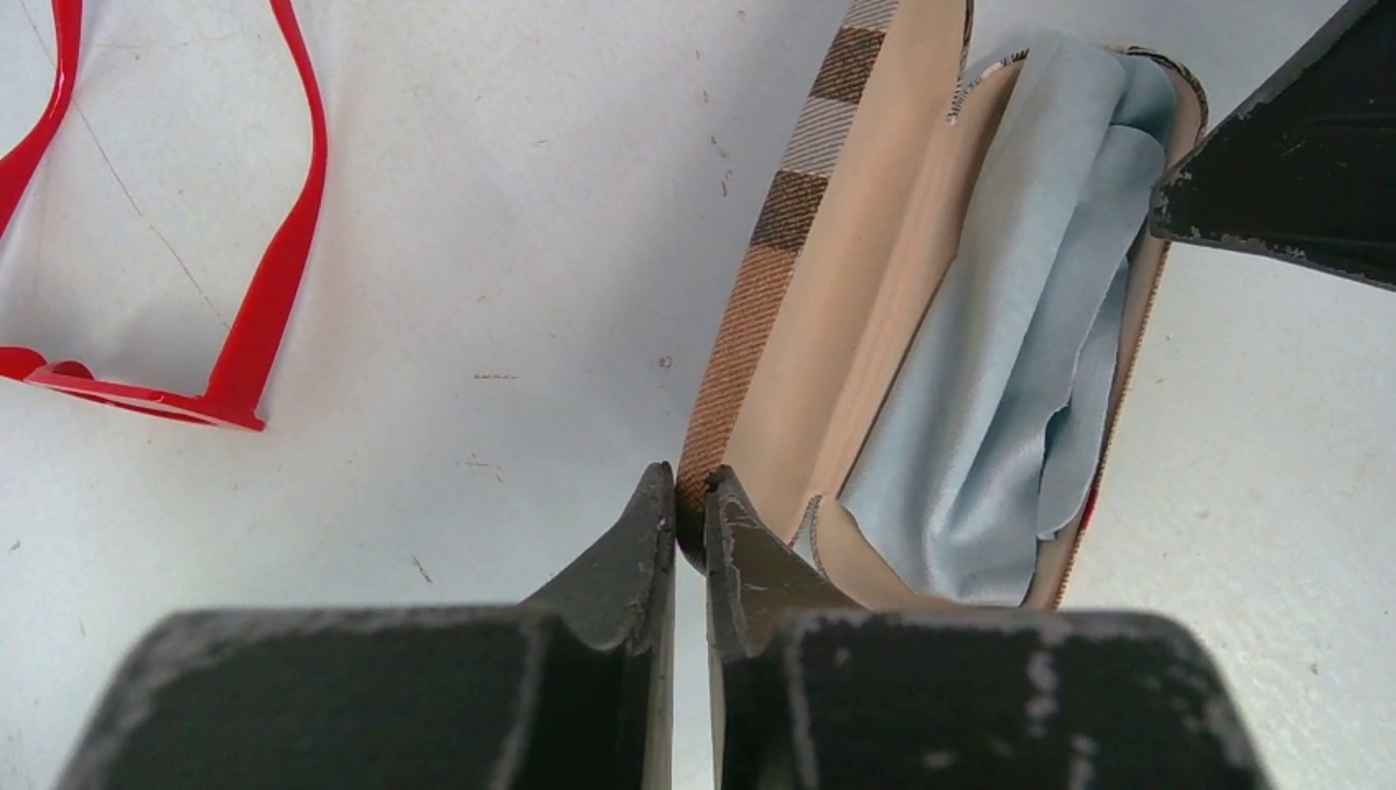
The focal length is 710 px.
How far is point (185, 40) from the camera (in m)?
0.275
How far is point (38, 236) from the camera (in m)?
0.281
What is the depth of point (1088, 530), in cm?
18.7
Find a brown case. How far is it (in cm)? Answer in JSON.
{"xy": [860, 221], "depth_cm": 15.9}
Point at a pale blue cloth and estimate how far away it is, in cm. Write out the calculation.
Location: (972, 476)
Opposite edges: (921, 593), (1148, 60)
Size in the image = sqrt((1148 - 921)^2 + (593 - 60)^2) = 579 px
Actual size ≈ 14.9 cm
Distance = focal length * actual size / size in the image = 710 * 14.9 / 579 = 18.3 cm
